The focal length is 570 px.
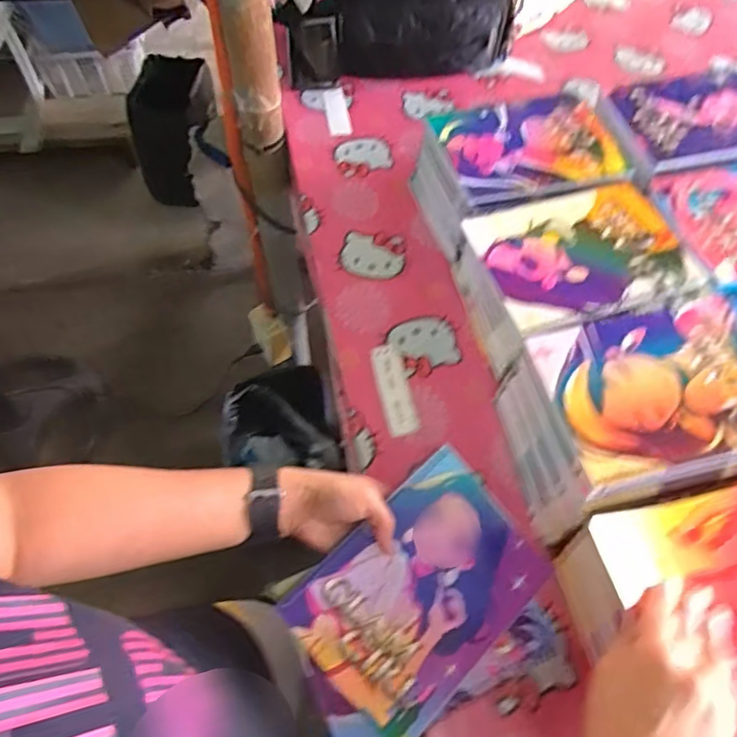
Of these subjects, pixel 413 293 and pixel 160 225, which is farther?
pixel 160 225

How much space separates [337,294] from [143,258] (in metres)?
1.317

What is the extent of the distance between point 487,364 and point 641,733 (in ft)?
1.245

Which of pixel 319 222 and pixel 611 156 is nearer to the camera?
pixel 611 156

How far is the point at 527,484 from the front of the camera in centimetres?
54.5

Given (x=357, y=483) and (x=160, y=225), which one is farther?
(x=160, y=225)

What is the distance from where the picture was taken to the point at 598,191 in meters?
0.623

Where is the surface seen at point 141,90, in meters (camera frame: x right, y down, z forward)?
(-0.688, -0.843, 1.730)

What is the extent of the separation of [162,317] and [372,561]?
4.726 ft

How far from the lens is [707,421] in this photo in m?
0.480

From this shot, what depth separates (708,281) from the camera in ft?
1.840

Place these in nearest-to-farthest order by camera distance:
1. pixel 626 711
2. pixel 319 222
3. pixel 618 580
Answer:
pixel 626 711 → pixel 618 580 → pixel 319 222

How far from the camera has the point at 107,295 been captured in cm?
173.8

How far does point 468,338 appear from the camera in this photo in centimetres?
64.7

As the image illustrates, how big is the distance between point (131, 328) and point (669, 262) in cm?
154.3

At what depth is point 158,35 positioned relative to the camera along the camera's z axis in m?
2.204

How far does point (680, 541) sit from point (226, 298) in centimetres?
147.7

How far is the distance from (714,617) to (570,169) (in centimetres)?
46.5

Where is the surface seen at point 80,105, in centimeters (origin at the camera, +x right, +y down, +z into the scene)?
(-94.6, -86.3, 187.5)

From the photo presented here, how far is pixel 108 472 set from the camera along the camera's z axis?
0.426 metres

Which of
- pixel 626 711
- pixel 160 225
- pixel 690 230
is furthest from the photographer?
pixel 160 225

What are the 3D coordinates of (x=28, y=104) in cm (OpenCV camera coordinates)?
(-109.9, -85.4, 184.9)

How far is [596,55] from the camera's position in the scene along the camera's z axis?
3.210ft
